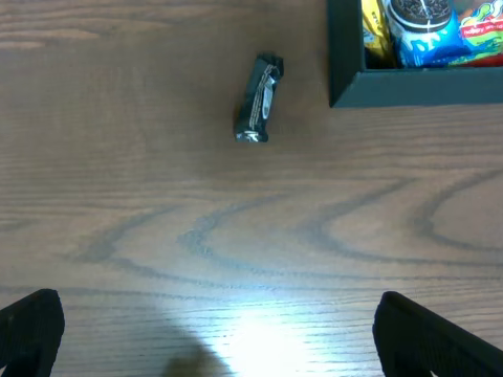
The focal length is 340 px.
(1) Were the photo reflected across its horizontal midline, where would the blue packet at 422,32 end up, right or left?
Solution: right
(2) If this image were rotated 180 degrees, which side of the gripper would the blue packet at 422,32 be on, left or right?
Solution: left
